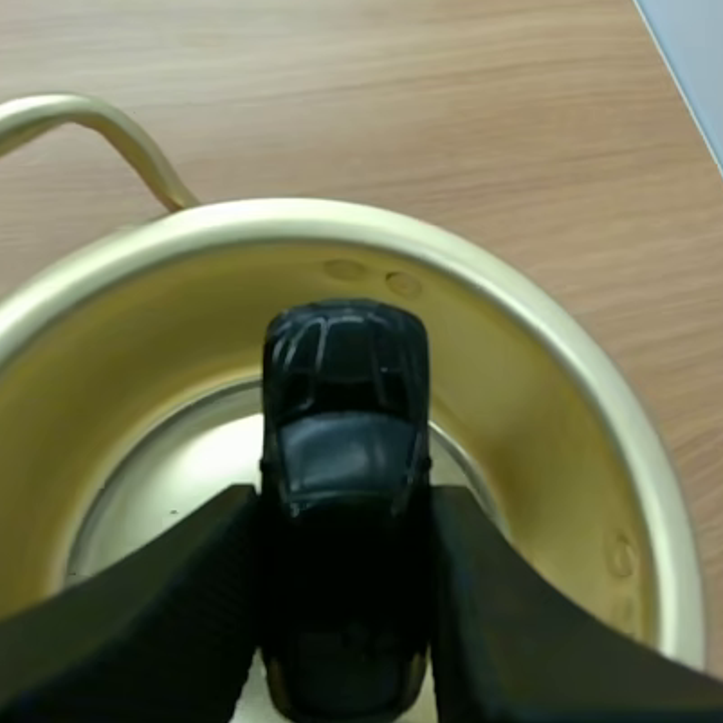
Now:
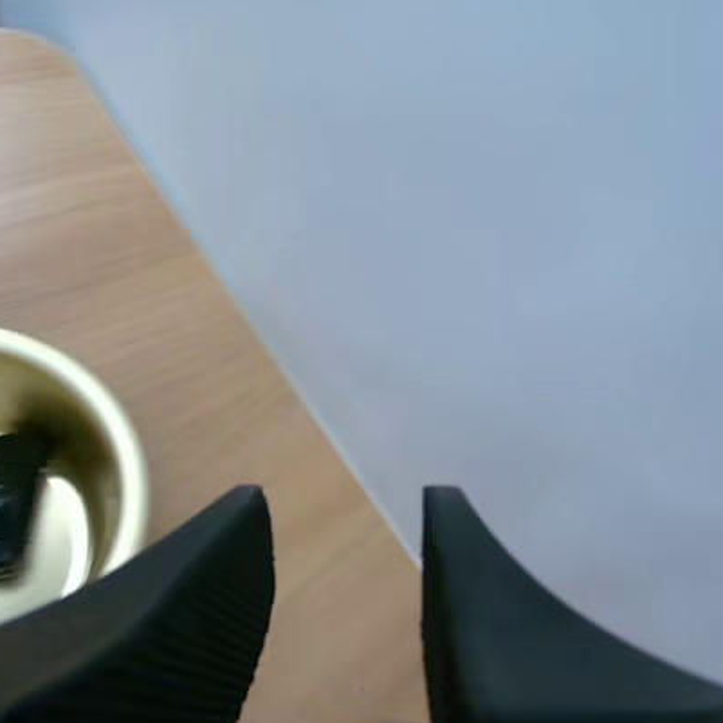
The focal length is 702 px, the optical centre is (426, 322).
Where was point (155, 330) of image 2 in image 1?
[647, 276]
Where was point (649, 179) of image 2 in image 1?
out of view
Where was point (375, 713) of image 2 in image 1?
out of view
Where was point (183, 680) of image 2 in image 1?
on the gripper
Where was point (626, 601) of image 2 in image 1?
out of view
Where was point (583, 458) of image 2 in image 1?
out of view
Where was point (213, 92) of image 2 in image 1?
out of view
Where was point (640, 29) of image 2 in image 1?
out of view
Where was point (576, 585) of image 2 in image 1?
out of view
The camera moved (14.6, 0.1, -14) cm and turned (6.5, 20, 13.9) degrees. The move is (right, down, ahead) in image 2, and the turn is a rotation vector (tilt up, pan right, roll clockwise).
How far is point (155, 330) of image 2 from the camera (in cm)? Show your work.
Match in image 1: (647, 276)
Lens distortion: small
Corrected for the turn = (647, 276) rotated by (-6.5, -20, -13.9) degrees = (390, 336)
Disparity in x = 390 − 155 = 235 px
Pixels from centre = 390 − 426 = -36 px
Depth = (focal length × move right − pixels from centre × move ahead) ÷ disparity = (702 × 14.6 − (-36) × (-14)) ÷ 235 = (10249.2 − 504) ÷ 235 = 9745.2 ÷ 235 = 41.5 cm
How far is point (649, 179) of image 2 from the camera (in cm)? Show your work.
Match in image 1: out of view, so can't triangulate
Estimated depth ≈ 19.7 cm
